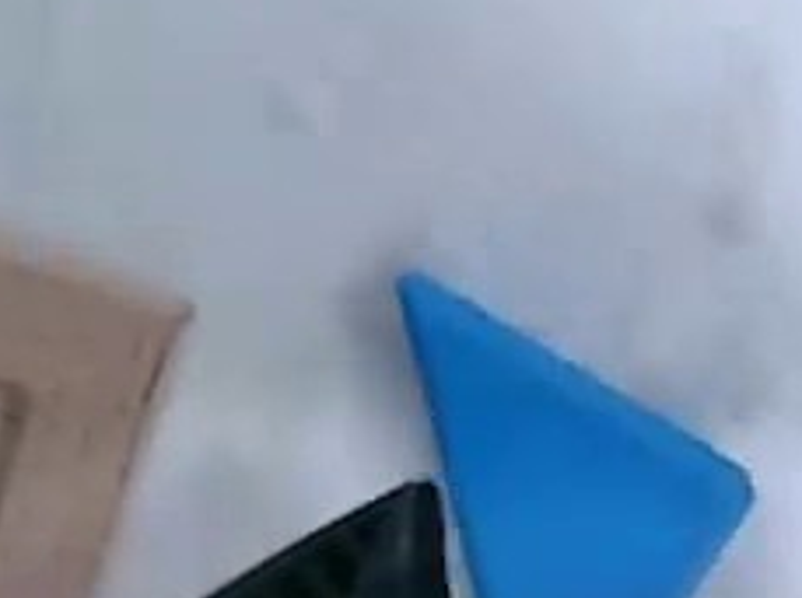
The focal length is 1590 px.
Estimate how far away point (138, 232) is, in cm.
13.3
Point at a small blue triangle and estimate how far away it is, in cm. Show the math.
Position in the image: (600, 512)
Opposite edges: (463, 545), (744, 472)
Size in pixels = sqrt((744 - 463)^2 + (545 - 472)^2) = 290 px
Physical size: about 2.3 cm
Distance from the camera = focal length * physical size / size in pixels = 1590 * 2.3 / 290 = 12.6 cm
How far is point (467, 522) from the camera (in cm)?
12.5
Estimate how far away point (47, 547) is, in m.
0.135
